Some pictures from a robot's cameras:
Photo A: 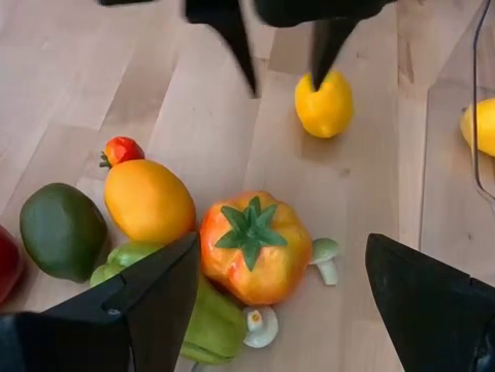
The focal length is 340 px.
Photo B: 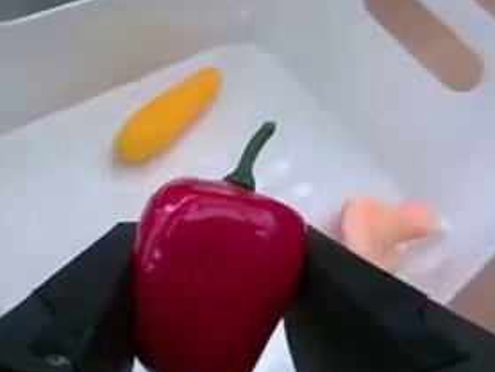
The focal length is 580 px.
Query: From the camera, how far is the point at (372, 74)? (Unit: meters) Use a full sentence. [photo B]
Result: The point at (372, 74) lies at roughly 0.256 m from the camera.
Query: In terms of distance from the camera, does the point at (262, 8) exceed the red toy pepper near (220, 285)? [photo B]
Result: Yes.
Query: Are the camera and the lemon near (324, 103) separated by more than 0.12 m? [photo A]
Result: Yes.
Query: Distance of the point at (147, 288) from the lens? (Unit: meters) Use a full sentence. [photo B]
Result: The point at (147, 288) lies at roughly 0.085 m from the camera.
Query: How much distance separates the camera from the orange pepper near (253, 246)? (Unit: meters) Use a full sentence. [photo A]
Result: From the look of it, the orange pepper near (253, 246) is 0.213 m from the camera.
